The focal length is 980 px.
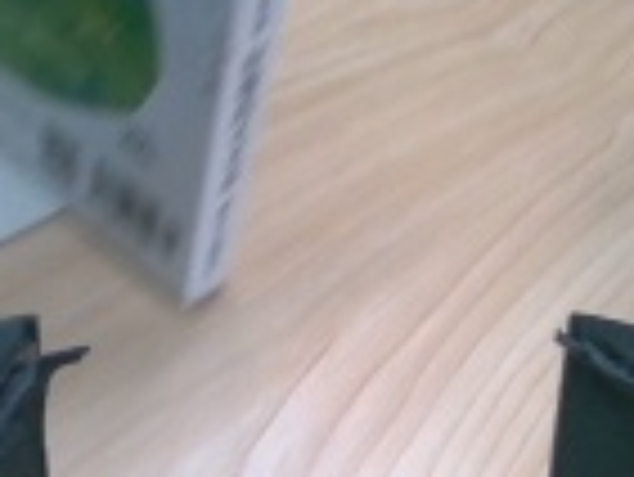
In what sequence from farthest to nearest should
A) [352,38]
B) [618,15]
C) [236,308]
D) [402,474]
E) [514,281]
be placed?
[618,15]
[352,38]
[514,281]
[236,308]
[402,474]

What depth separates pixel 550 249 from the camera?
30.4 centimetres

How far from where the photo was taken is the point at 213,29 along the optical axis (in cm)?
19.7

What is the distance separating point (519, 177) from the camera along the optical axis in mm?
327

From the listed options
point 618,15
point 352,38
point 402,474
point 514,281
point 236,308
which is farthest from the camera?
point 618,15

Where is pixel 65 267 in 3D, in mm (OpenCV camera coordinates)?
(-66, 8, 250)

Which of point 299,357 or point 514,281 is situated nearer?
point 299,357

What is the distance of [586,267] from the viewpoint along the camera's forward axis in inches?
11.92

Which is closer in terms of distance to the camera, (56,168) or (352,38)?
(56,168)

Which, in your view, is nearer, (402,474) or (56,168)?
(402,474)

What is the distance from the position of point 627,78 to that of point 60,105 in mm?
234

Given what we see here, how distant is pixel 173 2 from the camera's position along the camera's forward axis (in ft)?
0.660

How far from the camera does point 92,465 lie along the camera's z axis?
0.209 m

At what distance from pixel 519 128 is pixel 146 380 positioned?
0.175m

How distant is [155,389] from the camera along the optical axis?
0.750 ft

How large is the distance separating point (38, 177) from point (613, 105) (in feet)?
0.703

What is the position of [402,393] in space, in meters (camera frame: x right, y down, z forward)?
(0.021, 0.039, 0.248)

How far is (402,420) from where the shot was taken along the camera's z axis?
24.1 cm

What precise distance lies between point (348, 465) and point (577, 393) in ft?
0.455

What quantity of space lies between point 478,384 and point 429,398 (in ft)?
0.051

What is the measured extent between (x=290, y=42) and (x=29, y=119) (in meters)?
0.122

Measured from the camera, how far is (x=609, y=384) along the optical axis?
9.0 cm

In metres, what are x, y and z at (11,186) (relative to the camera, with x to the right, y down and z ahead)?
(-0.085, -0.014, 0.264)
